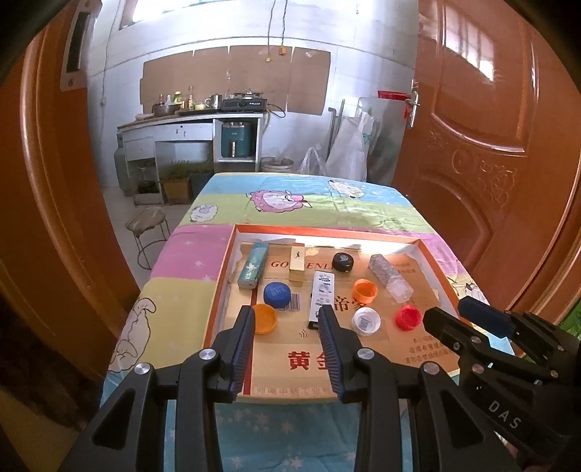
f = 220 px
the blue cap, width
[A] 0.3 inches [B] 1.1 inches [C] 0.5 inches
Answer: B
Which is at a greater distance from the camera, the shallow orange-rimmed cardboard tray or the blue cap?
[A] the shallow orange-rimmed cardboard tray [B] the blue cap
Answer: B
